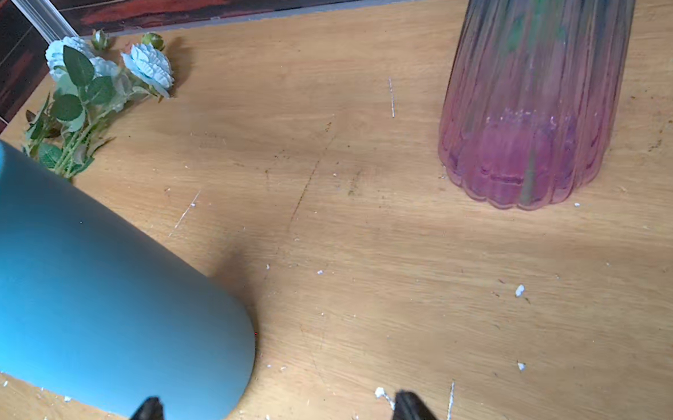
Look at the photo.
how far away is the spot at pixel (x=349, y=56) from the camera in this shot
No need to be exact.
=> About 43 centimetres.
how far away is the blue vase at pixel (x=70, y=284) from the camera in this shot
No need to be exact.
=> About 14 centimetres.
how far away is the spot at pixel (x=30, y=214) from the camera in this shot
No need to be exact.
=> About 12 centimetres.
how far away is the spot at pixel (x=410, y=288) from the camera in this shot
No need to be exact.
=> About 29 centimetres.
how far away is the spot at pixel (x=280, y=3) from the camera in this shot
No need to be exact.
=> About 53 centimetres.
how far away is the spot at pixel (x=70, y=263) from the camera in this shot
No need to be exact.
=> About 14 centimetres.
